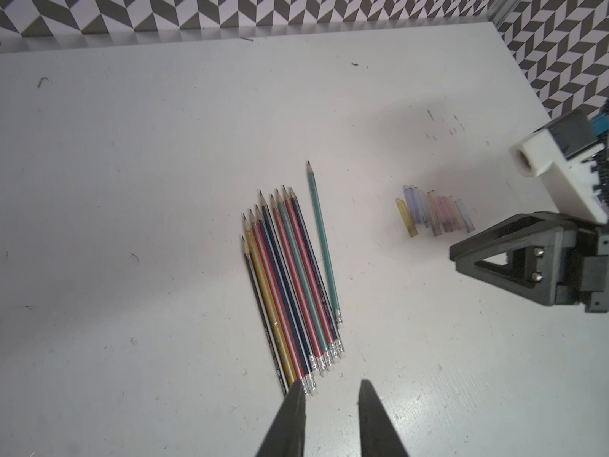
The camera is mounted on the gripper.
Query: How do the point at <304, 310> and the point at <435, 264> compare, which is closer to the camera?
A: the point at <435, 264> B: the point at <304, 310>
Result: B
Query: How do the point at <559, 369> and the point at <132, 348> compare, which is closer to the camera?
A: the point at <132, 348> B: the point at <559, 369>
Result: A
Query: How do the point at <475, 384> and the point at <346, 427> compare, which is closer to the camera?
A: the point at <346, 427> B: the point at <475, 384>
Result: A
Query: What's the 3D distance the point at <430, 312> to the point at <475, 384>?
A: 5.8cm B: 3.6cm C: 2.3cm D: 9.4cm
Result: D
Query: What depth does the camera see the point at <430, 312> at?
A: 30.0cm B: 18.3cm C: 49.2cm D: 11.1cm
Result: A
